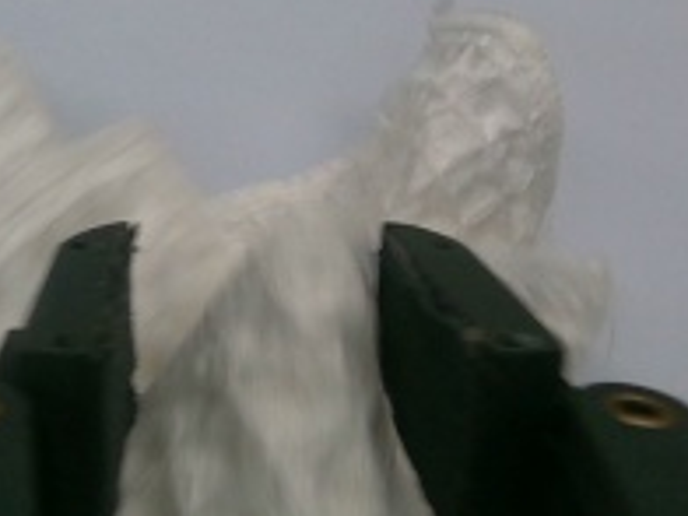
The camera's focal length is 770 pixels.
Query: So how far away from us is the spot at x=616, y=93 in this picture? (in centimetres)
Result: 25.2 cm
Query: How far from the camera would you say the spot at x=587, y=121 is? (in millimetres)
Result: 243 mm
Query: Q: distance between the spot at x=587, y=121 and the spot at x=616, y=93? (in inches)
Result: 0.7 in
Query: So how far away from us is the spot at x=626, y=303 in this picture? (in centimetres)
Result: 20.7 cm
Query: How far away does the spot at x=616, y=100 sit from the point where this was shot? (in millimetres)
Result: 250 mm
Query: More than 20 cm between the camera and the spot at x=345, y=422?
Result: nope
